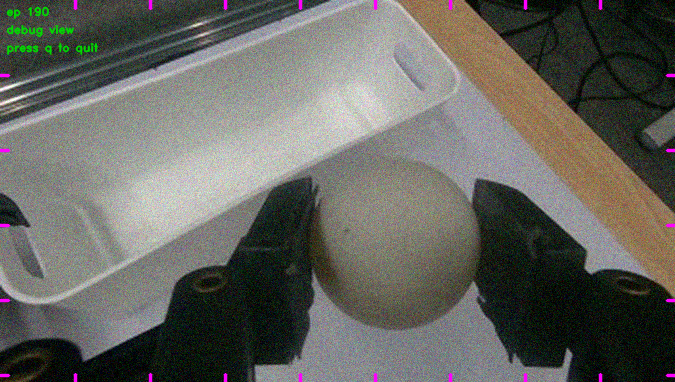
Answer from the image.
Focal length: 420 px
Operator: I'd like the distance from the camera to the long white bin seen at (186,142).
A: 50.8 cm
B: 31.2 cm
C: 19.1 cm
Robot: B
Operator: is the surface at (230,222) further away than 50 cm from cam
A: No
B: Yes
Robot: A
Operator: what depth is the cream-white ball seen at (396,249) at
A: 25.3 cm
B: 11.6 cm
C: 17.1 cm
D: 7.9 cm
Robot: D
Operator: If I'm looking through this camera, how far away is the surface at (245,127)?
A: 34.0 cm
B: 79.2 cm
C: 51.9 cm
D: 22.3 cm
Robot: A
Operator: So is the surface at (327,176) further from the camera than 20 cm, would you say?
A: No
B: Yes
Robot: B
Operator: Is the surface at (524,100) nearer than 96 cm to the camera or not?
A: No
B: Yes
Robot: B
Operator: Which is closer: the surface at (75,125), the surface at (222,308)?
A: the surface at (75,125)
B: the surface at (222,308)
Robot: B
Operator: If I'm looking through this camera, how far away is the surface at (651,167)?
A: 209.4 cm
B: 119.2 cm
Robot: B
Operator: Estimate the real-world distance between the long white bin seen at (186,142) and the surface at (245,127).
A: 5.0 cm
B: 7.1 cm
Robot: A
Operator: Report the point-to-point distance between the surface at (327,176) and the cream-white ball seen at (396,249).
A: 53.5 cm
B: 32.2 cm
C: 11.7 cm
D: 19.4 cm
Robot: D
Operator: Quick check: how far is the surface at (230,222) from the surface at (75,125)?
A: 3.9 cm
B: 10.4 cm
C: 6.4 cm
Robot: B
